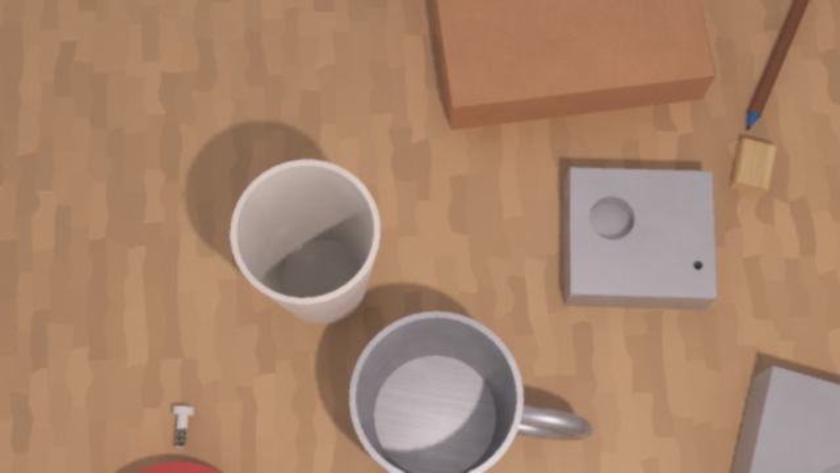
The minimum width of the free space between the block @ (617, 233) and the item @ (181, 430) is 21.7 cm.
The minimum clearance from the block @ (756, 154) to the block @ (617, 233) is 1.7 cm.
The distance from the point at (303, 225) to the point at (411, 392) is 11.1 cm.
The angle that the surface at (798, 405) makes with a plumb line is 90 degrees.
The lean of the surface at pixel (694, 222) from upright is 90 degrees.
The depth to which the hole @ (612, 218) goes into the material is 1.3 cm.
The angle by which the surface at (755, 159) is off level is 0 degrees.
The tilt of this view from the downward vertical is 16 degrees.
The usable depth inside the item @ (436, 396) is 7.6 cm.
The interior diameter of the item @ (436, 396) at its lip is 8.0 cm.
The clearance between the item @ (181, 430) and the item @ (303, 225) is 7.5 cm.
